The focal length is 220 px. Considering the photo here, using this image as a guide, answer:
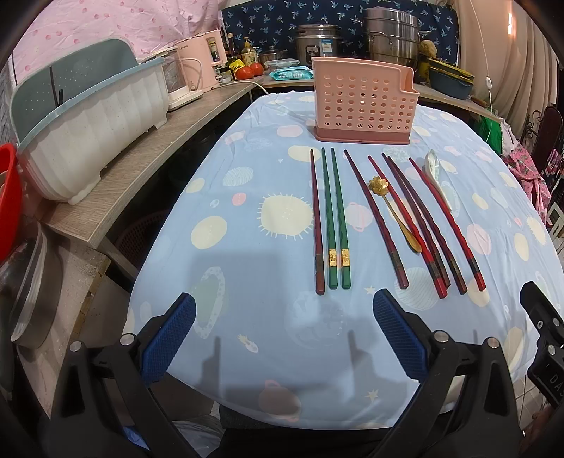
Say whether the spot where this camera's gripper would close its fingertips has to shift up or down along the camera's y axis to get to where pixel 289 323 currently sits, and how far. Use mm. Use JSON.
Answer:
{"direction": "down", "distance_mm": 44}

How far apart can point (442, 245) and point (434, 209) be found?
0.061m

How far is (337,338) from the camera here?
15.5 cm

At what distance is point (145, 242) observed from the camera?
52.2 cm

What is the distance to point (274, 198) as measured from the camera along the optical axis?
0.878 ft

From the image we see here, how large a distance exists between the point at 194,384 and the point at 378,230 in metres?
0.238

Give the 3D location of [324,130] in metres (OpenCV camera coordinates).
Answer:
(0.072, -0.170, 0.343)

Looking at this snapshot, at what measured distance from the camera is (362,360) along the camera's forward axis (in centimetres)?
14.0

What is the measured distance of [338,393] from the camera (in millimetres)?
125

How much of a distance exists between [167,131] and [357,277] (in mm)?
460

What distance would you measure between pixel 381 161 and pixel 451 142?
0.779 ft

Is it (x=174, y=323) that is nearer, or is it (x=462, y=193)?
(x=174, y=323)

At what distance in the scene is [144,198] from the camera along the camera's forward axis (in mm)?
623

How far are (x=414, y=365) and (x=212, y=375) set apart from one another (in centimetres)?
15.2

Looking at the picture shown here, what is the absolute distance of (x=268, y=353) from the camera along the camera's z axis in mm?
153

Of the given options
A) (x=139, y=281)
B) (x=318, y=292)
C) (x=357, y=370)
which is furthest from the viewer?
(x=139, y=281)

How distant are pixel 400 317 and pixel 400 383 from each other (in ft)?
0.325

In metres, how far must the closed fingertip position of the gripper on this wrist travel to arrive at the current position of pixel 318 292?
0.065

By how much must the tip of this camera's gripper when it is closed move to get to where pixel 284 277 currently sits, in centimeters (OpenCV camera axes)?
(0.2, 1.0, 6.7)

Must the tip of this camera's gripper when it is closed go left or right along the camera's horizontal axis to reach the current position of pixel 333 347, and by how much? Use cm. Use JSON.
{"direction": "right", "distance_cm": 4.1}

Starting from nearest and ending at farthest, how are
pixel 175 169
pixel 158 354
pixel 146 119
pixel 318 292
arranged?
pixel 158 354 < pixel 318 292 < pixel 146 119 < pixel 175 169

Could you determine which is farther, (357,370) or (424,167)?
(424,167)

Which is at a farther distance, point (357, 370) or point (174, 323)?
point (357, 370)

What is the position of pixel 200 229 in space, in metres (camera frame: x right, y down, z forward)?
(-0.099, 0.001, 0.249)

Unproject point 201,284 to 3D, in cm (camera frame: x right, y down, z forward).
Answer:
(-8.0, 5.6, 20.1)

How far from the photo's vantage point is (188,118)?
432 mm

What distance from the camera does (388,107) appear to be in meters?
0.290
